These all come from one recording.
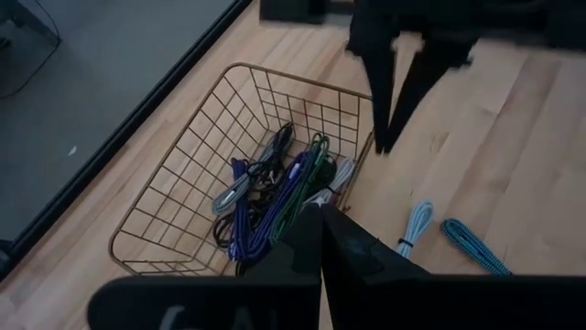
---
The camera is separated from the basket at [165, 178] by 0.494 metres.
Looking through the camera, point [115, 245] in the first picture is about 0.459 metres away.
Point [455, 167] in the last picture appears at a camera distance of 0.408 metres.
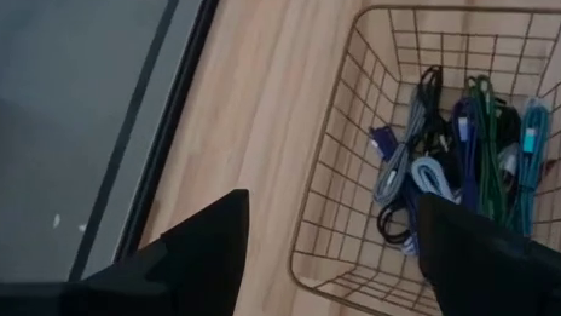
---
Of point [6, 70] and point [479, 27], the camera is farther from point [6, 70].
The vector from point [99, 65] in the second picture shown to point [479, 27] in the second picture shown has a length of 1.987 metres.
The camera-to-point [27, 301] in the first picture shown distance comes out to 0.449 metres.
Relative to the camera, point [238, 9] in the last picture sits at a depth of 0.630 metres.
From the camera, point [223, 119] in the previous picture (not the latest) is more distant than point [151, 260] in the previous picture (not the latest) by 0.087 metres.
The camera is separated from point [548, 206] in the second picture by 0.383 metres.
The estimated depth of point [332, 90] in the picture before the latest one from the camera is 0.503 metres.
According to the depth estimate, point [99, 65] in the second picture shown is 2.038 metres from the camera.
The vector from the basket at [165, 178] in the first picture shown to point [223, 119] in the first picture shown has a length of 0.140 metres.
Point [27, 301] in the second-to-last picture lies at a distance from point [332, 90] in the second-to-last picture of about 0.583 metres.
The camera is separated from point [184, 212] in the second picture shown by 0.563 metres.
